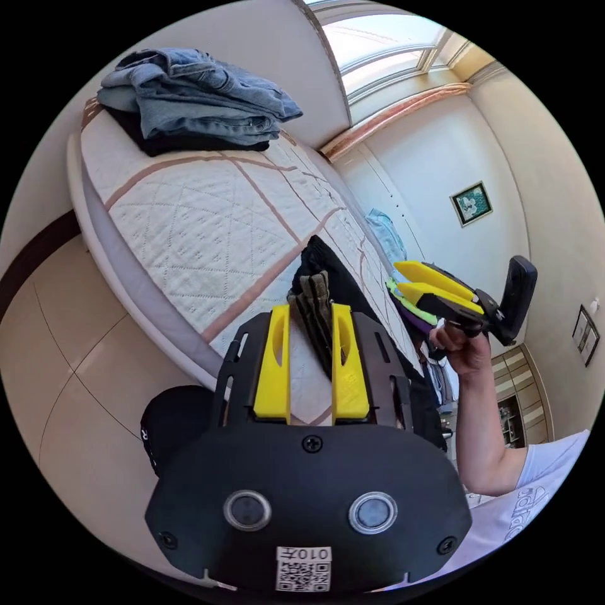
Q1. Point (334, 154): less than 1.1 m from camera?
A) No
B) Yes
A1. A)

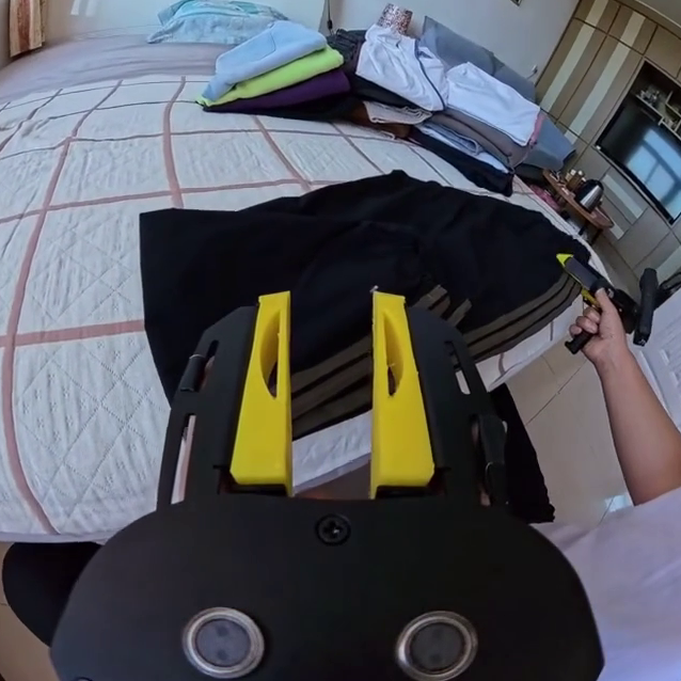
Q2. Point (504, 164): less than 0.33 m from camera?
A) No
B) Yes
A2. A)

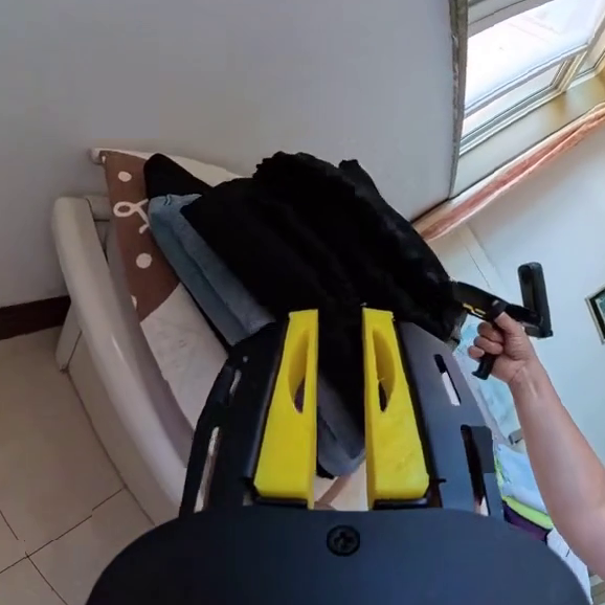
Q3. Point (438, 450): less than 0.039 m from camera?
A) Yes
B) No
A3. B)

